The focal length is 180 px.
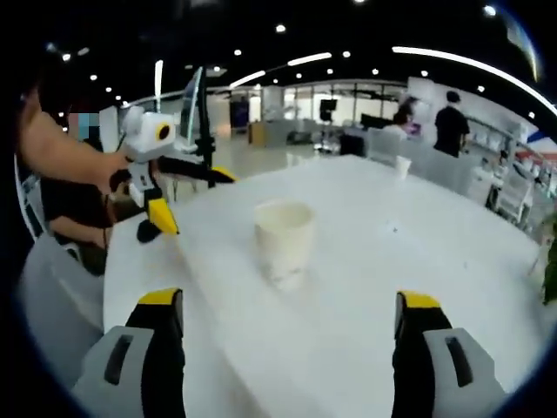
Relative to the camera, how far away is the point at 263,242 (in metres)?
0.208

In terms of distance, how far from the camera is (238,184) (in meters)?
0.606

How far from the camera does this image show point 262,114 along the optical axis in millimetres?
5051

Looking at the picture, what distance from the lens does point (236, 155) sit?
427.4cm

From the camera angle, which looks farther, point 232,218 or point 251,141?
point 251,141

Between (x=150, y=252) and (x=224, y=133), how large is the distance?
568.5 centimetres

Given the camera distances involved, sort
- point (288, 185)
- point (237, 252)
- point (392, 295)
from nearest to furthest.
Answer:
point (392, 295) < point (237, 252) < point (288, 185)

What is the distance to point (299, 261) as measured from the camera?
0.723 ft

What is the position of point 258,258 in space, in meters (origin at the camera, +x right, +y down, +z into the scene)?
(-0.049, 0.079, 0.306)

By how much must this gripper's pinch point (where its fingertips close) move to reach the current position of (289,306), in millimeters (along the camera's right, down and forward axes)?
(-8, 70, 97)

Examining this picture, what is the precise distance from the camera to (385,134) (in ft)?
5.969

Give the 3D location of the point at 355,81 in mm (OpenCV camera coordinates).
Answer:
(2002, -3826, 4141)

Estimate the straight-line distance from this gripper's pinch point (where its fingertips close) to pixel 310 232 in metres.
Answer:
0.088

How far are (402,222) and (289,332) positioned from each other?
0.374 m

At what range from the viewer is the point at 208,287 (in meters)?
0.243

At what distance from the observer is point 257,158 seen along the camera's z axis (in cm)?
400.3

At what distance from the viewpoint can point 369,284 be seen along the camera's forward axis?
0.820 feet

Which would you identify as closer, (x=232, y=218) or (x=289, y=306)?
(x=289, y=306)

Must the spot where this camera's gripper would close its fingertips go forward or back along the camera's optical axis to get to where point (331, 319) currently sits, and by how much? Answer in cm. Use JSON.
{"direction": "forward", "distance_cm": 7.6}

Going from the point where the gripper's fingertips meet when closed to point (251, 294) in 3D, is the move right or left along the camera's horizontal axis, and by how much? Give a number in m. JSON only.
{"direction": "left", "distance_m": 0.061}

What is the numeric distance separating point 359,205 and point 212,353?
0.462m

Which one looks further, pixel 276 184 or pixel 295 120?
pixel 295 120

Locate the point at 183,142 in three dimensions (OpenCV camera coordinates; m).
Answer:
(-0.328, -0.220, 0.487)

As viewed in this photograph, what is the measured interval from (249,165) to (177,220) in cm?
332.3

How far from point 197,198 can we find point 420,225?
63.9 cm

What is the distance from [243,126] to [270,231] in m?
5.895

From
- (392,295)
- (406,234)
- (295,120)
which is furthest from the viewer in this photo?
(295,120)
